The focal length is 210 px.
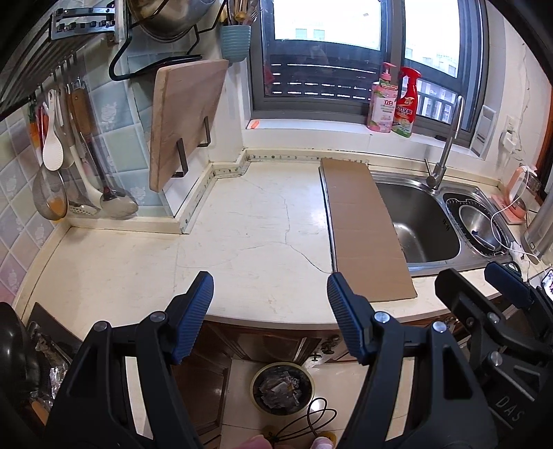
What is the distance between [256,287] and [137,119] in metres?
0.381

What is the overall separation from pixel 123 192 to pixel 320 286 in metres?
0.472

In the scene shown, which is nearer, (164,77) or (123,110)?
(164,77)

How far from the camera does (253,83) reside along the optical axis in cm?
68.6

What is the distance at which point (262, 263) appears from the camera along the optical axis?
0.422 meters

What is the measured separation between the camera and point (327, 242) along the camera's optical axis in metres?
0.455

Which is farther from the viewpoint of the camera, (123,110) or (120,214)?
(120,214)

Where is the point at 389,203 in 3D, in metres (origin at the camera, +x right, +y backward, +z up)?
(0.437, -0.705, 0.063)

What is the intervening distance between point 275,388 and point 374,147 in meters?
1.070

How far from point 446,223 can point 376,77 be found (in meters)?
0.609

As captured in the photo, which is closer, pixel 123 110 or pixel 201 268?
pixel 123 110

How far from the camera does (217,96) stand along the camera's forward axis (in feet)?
1.549

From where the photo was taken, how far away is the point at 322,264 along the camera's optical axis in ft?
1.359

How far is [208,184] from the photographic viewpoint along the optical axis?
0.608 meters

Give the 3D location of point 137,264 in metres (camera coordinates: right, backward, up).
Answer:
(-0.311, -0.417, -0.101)

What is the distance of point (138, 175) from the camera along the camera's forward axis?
0.379 meters

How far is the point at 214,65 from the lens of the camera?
35.6cm

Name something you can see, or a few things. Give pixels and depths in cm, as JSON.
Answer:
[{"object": "long brown cardboard sheet", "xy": [365, 228], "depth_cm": 47.1}, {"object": "cream countertop", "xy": [242, 242], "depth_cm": 46.3}, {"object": "wooden cutting board", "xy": [183, 121], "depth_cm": 34.3}, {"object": "steel sink", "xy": [422, 221], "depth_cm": 67.4}, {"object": "round trash bin", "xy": [282, 387], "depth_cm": 73.4}]
